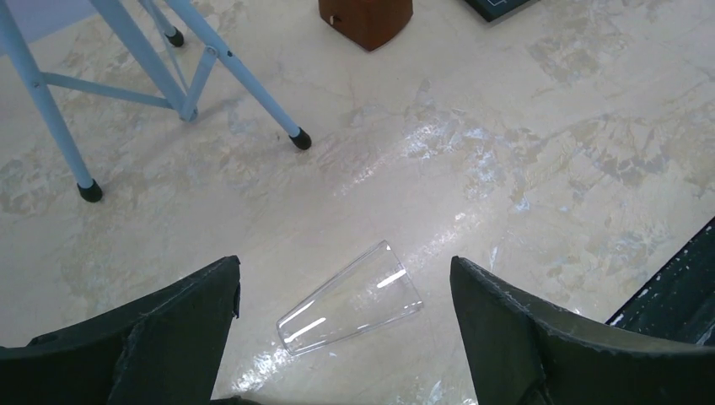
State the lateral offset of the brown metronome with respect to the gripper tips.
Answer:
1.6 centimetres to the right.
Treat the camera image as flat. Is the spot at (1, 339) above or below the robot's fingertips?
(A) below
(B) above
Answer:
A
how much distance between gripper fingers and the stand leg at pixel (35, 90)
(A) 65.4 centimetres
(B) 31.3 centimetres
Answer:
B
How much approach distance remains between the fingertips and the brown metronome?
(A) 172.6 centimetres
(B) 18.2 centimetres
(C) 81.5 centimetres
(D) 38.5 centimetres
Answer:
D
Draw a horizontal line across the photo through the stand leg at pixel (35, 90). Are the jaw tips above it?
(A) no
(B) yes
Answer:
A
